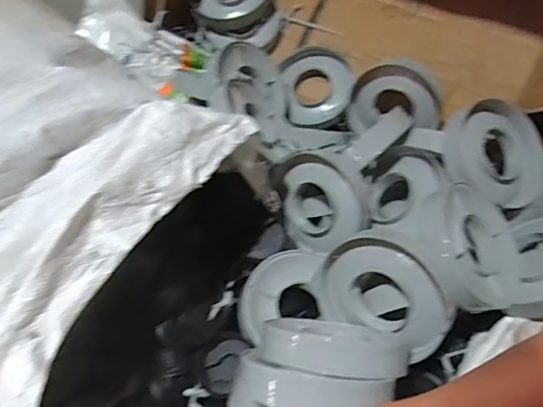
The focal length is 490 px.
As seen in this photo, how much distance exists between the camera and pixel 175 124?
1.761 feet

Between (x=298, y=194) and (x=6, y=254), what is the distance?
397 millimetres

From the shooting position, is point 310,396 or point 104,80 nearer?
point 310,396

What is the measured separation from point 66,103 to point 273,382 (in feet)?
1.315

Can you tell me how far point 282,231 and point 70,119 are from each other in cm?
31.7

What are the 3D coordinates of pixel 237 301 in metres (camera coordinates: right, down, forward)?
(-0.044, 0.126, 0.634)

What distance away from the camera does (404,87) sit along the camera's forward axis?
0.819 m

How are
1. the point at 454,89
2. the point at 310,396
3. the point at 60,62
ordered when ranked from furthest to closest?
the point at 454,89 > the point at 60,62 > the point at 310,396

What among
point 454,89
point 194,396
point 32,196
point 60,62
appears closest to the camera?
point 32,196

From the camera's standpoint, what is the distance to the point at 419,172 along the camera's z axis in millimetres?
695

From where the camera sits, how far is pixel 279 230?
70.4 cm

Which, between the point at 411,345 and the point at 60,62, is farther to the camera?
the point at 60,62

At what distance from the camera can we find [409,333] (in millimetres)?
565

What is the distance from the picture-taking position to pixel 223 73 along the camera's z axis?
2.681ft

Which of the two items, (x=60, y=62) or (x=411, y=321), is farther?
(x=60, y=62)

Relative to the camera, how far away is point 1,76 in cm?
59.7

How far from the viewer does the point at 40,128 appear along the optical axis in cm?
52.0

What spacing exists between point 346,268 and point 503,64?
1.807ft

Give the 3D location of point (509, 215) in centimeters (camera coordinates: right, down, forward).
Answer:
(32.4, 1.7, 66.9)

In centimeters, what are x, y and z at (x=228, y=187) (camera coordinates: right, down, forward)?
(-5.9, -2.2, 67.1)

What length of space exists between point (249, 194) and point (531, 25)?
0.626m

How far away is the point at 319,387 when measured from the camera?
0.471 meters

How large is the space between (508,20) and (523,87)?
148mm
